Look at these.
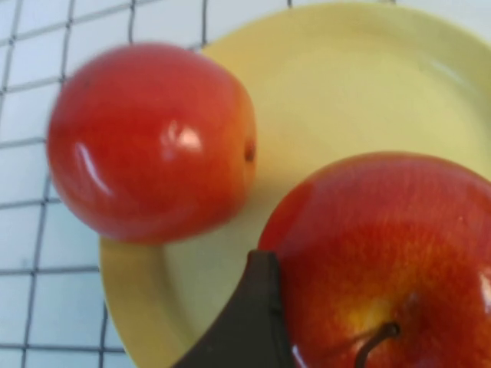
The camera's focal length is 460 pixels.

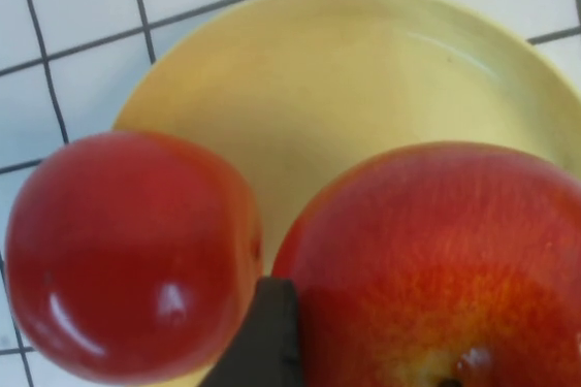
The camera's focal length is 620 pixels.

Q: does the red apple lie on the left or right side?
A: Left
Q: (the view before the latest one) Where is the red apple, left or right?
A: Left
